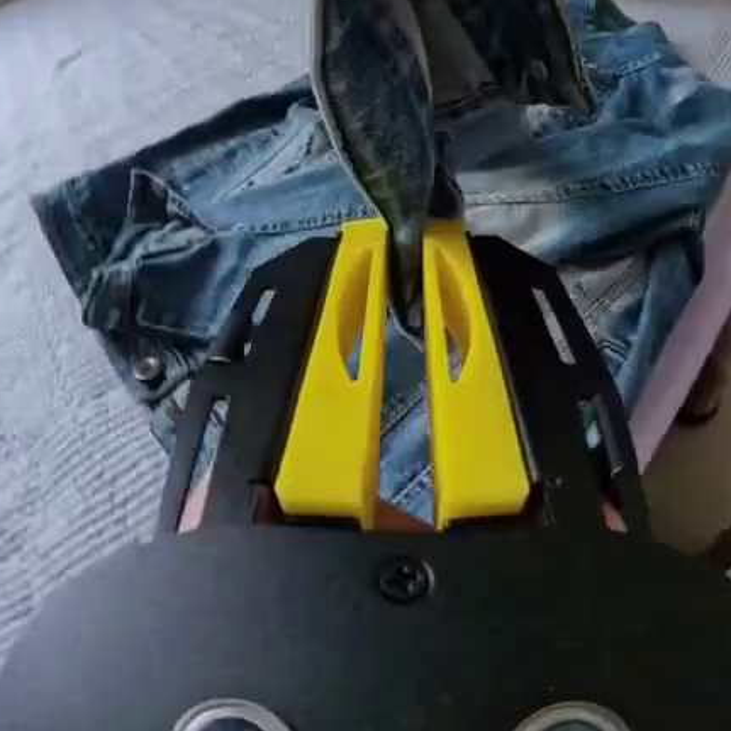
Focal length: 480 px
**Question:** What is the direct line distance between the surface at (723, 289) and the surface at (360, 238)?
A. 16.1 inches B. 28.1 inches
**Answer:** A. 16.1 inches

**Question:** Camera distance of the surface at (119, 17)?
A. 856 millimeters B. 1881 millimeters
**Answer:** A. 856 millimeters

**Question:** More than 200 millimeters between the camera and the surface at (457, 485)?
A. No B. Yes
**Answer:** A. No

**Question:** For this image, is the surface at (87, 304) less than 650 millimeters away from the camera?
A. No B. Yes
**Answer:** B. Yes

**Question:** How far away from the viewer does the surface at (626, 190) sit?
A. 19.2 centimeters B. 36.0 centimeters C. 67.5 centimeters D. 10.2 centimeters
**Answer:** B. 36.0 centimeters

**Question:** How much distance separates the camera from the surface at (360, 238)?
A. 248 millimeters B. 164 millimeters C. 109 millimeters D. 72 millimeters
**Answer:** C. 109 millimeters

